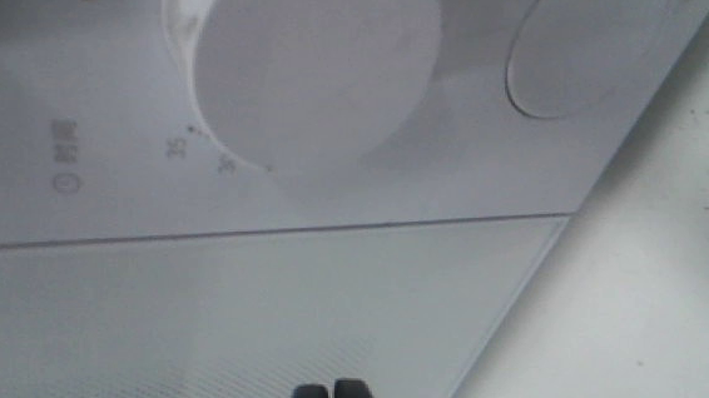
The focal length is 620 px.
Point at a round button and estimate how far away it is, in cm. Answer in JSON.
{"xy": [306, 75], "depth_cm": 7.9}
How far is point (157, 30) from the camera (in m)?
0.085
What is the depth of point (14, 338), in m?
0.121
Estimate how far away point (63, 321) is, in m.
0.122
